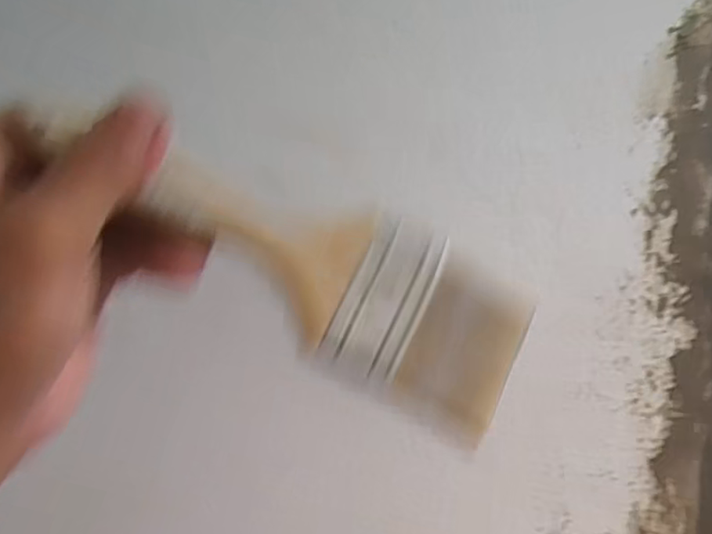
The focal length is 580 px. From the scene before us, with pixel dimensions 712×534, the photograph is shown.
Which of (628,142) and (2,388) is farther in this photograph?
(628,142)

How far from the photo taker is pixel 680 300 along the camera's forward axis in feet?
0.980

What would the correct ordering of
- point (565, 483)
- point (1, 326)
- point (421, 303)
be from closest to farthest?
point (1, 326) → point (421, 303) → point (565, 483)

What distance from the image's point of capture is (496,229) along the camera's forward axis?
30.9cm

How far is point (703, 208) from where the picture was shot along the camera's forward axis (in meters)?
0.308

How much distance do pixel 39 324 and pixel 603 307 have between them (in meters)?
0.259

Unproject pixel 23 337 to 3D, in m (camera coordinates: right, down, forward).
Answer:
(-0.099, 0.021, 0.172)

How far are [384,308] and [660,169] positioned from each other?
19.3 cm

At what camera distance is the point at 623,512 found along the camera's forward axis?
281 mm

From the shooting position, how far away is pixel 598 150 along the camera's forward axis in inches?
12.63

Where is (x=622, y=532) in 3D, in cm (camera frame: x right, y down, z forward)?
(12.8, 12.8, 27.9)

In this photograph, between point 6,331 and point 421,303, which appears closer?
point 6,331

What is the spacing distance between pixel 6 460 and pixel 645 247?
30.1 cm

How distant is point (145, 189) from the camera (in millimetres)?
195

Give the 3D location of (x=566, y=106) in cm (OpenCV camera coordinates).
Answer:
(12.0, -9.1, 32.9)

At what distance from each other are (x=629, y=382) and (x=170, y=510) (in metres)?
0.235

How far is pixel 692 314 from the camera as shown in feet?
0.972

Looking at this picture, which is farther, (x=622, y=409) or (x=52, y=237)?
(x=622, y=409)

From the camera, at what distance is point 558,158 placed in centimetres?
32.1

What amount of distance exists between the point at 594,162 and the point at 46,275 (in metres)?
0.274

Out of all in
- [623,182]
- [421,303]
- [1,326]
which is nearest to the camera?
[1,326]

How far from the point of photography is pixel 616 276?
1.001ft

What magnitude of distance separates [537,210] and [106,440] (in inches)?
9.34
